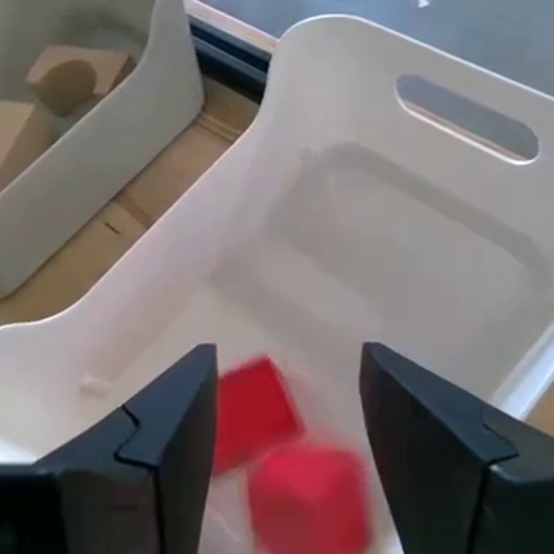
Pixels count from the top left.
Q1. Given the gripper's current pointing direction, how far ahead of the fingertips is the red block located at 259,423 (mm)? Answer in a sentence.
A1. The red block located at 259,423 is 61 millimetres ahead.

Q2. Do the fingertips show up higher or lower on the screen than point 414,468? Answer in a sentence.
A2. In the image, the fingertips appear higher than point 414,468.

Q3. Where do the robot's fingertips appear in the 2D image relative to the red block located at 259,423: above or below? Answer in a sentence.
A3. The robot's fingertips appear above the red block located at 259,423 in the 2D image.

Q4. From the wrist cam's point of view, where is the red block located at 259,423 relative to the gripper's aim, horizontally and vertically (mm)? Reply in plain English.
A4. 6 millimetres to the left and 61 millimetres down, then it's aligned.

